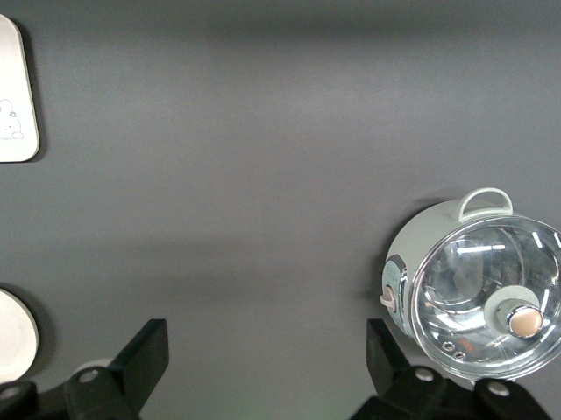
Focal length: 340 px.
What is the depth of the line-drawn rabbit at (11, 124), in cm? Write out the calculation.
Physical span ≈ 5.4 cm
Edges: (11, 104), (11, 138)
Span in the image = 138 − 104 = 34 px
Depth = focal length × physical span / span in the image = 340 × 5.4 / 34 = 54.0 cm
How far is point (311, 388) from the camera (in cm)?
63.6
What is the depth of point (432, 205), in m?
0.57
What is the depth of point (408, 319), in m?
0.49
